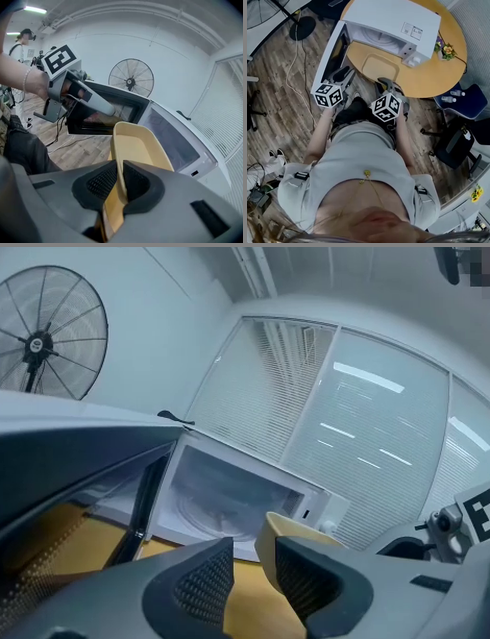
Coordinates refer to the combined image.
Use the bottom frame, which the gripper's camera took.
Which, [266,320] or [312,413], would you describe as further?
[266,320]

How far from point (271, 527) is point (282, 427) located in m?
1.058

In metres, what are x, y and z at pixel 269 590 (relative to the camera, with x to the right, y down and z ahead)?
(0.049, 0.315, 0.249)

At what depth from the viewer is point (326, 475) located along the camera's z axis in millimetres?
956

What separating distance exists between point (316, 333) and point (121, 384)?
1749mm

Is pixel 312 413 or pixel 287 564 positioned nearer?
pixel 287 564

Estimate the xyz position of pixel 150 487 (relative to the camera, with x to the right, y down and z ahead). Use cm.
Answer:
(-15.0, 6.6, 22.0)

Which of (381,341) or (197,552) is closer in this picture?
(197,552)

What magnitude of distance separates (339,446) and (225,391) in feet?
3.542

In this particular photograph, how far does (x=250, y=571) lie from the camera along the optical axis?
11.43 inches

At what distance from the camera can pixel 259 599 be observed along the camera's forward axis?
0.218m

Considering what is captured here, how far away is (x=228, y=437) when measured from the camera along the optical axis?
1335 millimetres

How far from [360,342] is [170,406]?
1.830 metres

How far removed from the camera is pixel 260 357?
1.396 m

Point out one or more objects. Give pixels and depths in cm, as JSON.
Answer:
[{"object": "container", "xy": [290, 531], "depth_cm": 20.7}]

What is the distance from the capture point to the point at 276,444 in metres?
1.148

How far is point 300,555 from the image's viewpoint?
64mm

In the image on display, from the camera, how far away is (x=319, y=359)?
1164 mm
